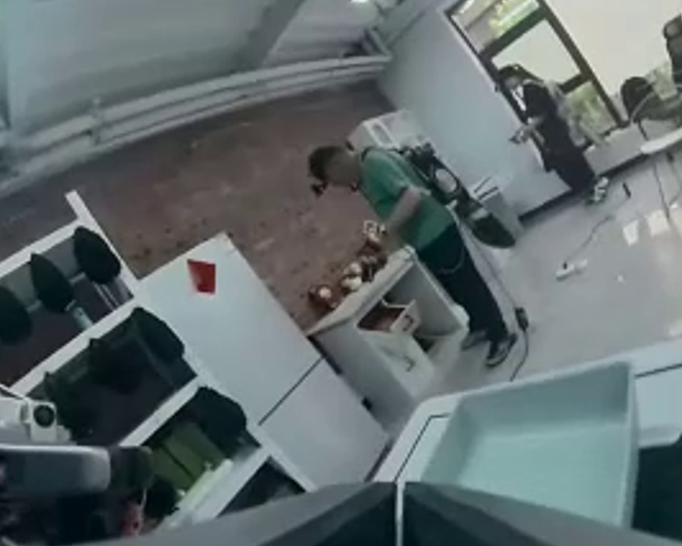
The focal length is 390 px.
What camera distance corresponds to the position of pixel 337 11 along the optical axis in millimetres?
3331

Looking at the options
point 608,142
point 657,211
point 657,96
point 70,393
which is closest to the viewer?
point 70,393

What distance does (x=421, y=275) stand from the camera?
9.276 ft

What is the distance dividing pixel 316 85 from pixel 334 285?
2118mm

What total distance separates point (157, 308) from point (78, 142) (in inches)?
49.03

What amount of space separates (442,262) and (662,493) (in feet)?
6.179

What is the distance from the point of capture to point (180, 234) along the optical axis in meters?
2.538

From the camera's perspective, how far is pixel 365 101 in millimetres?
4268

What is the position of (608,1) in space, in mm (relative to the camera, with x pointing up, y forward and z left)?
(2738, 2823, -2502)

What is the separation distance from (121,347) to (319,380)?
3.195 feet

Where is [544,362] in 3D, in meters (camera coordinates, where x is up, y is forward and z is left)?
(-0.456, 1.766, -1.032)

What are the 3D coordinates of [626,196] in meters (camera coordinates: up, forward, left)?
(0.690, 2.719, -2.384)

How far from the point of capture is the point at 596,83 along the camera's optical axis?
10.677 feet

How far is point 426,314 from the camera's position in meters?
2.903

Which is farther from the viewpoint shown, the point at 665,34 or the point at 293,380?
the point at 665,34

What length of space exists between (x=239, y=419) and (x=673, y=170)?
140.19 inches

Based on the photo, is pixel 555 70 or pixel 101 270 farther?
pixel 555 70

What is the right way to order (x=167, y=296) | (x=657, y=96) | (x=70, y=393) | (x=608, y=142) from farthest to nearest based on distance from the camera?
(x=608, y=142)
(x=657, y=96)
(x=167, y=296)
(x=70, y=393)

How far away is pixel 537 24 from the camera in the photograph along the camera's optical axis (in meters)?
3.349

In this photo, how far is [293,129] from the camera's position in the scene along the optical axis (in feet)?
11.434

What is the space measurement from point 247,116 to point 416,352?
239.4 centimetres

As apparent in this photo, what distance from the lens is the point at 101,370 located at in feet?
4.874
